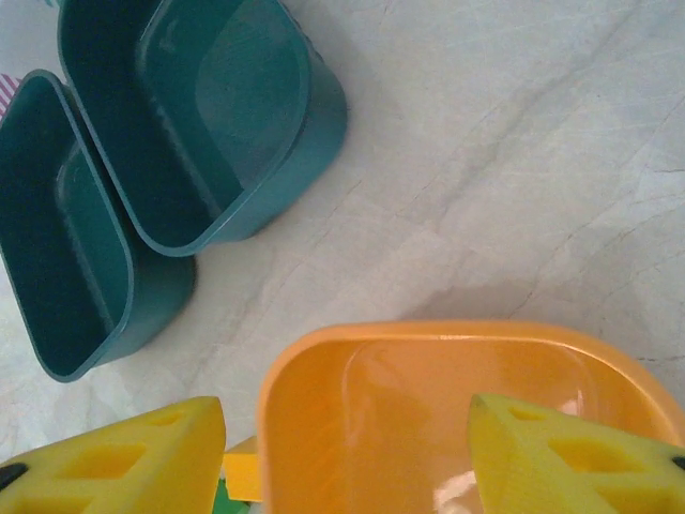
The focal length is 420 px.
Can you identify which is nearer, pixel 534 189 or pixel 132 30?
pixel 534 189

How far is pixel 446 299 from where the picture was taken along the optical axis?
0.788ft

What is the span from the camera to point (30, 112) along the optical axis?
1.212ft

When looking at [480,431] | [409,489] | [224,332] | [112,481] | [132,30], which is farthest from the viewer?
[132,30]

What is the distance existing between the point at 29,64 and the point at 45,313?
0.26 m

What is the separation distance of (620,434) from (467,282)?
16.7 cm

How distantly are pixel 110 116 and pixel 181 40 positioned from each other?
0.09m

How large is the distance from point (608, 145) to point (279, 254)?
20.5 centimetres

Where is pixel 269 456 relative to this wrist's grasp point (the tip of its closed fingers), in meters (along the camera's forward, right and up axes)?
(0.124, -0.037, -0.068)

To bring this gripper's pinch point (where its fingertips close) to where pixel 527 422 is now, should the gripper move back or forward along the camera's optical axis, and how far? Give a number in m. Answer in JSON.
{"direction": "back", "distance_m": 0.018}

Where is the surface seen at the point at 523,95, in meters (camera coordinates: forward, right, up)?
(0.216, 0.097, 0.084)

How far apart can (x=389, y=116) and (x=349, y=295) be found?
0.11 m

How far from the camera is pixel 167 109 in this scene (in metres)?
0.35

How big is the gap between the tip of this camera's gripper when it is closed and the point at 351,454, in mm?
203

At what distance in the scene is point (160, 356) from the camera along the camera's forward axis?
1.226ft

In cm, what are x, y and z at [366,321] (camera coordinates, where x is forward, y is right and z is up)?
(26.7, 1.8, -4.0)

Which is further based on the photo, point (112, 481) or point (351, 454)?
point (351, 454)

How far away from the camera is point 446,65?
23.7cm

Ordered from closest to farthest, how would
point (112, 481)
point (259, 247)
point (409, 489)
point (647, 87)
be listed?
point (112, 481)
point (647, 87)
point (409, 489)
point (259, 247)

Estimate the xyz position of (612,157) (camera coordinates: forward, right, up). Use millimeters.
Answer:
(197, 130, 48)

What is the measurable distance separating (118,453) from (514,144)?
0.717 ft

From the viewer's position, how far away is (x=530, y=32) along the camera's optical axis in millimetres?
214

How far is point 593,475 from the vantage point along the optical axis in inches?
2.31

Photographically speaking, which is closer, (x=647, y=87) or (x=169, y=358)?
(x=647, y=87)

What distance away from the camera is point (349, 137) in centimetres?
26.9

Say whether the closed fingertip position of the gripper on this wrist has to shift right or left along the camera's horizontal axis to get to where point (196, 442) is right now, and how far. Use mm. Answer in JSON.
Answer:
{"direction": "left", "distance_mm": 28}

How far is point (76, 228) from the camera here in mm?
434
